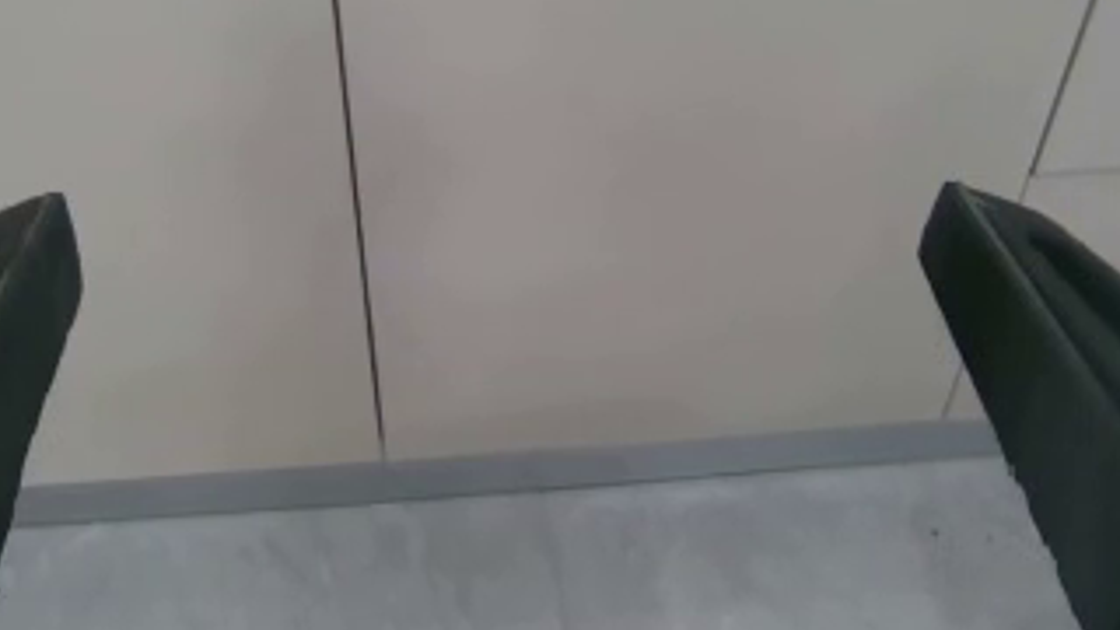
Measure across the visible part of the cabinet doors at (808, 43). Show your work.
Physical size ≈ 40.5 cm
Opposite edges: (351, 43), (1065, 43)
Apparent size = 1065 - 351 = 714 px
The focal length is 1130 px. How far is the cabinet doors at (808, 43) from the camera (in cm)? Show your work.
Distance = focal length × physical size / apparent size = 1130 × 40.5 / 714 = 64.1 cm
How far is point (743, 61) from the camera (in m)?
0.626
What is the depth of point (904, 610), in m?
0.840
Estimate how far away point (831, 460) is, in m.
0.926
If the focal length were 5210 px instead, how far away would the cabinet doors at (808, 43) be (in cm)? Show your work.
Distance = focal length × physical size / apparent size = 5210 × 40.5 / 714 = 295.5 cm
